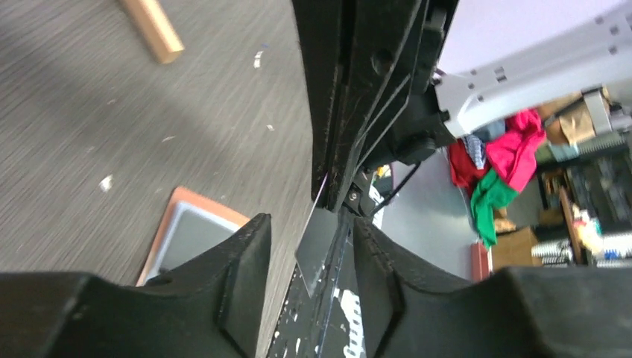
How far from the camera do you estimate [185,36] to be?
32.2cm

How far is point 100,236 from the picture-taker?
223 millimetres

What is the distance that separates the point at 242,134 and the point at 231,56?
0.094 meters

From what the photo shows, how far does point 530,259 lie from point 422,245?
226.8 centimetres

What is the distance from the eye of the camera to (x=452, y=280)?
0.214 feet

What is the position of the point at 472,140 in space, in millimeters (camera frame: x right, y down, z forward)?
(371, -96, 760)

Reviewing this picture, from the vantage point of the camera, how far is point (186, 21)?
32.8 centimetres

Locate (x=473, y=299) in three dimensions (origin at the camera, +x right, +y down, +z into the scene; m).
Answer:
(0.021, 0.016, 0.043)

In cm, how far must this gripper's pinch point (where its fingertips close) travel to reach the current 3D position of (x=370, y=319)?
5.7

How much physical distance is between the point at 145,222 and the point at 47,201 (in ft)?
0.204

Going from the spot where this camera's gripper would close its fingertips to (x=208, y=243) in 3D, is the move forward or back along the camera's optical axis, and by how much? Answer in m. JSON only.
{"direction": "forward", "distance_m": 0.116}

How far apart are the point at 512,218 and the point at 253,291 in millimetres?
4223

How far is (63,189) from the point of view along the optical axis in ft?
0.706

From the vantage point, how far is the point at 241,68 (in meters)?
0.368

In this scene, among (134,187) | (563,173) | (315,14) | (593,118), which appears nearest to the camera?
(315,14)

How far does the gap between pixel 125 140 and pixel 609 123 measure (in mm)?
954

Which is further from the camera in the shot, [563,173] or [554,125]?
[563,173]

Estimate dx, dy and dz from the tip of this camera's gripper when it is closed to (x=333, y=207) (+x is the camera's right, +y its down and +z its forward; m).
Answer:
(0.011, -0.005, 0.012)

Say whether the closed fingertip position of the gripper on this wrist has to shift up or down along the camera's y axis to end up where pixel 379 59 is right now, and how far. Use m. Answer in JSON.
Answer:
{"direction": "up", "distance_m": 0.065}

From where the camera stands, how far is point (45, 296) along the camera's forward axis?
0.033 meters

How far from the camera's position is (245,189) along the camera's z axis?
32.5 cm

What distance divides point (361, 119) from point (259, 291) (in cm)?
8.1

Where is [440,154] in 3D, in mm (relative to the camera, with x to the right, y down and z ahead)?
(289, -61, 746)

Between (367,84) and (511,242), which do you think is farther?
(511,242)

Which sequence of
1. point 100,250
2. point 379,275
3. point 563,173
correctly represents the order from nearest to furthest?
point 379,275 → point 100,250 → point 563,173

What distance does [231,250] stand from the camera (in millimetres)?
97
